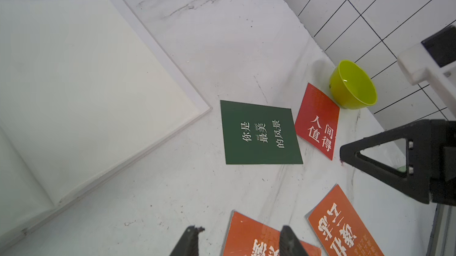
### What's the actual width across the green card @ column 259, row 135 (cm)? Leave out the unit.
9.8

